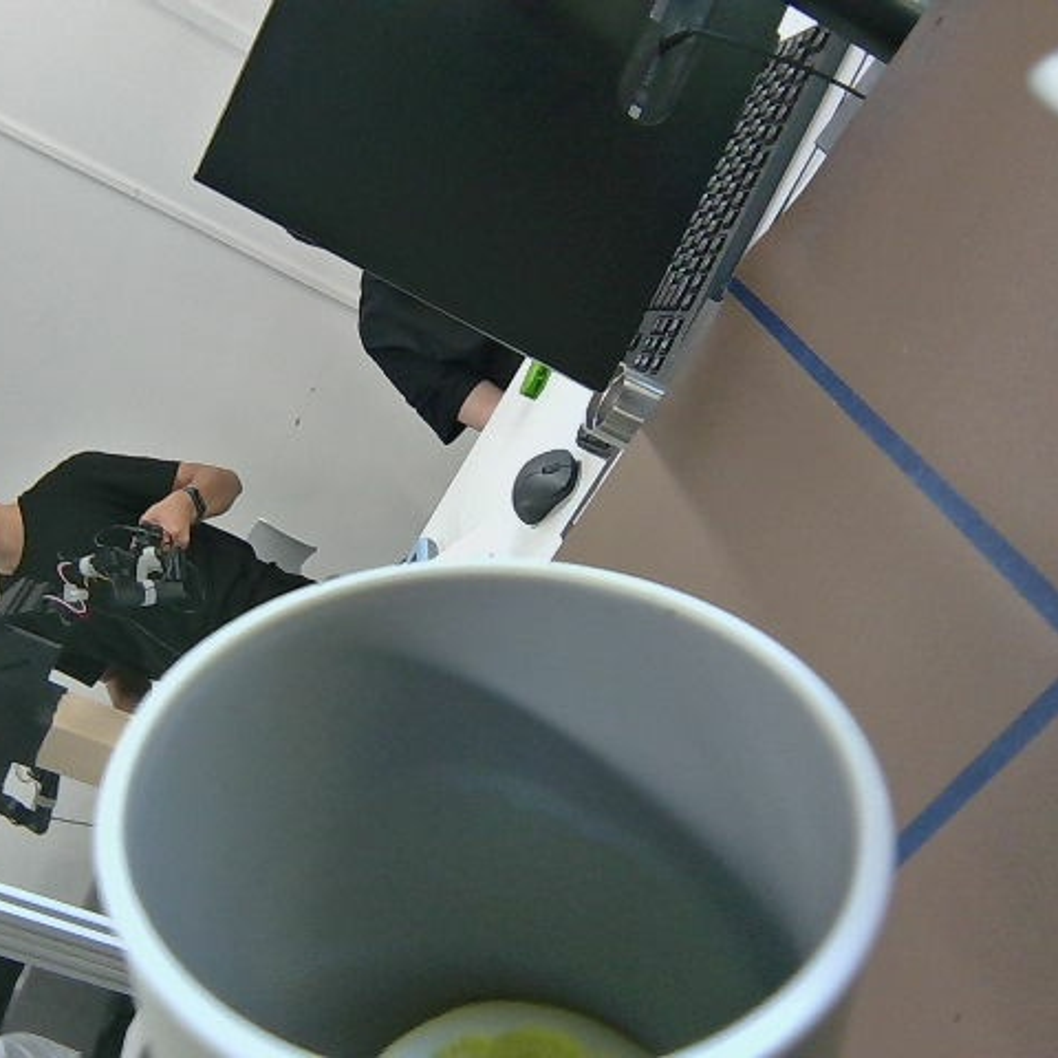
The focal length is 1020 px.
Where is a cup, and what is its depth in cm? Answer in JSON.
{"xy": [433, 787], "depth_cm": 14.8}
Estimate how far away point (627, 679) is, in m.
0.139
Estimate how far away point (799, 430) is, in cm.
53.8
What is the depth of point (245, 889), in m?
0.130
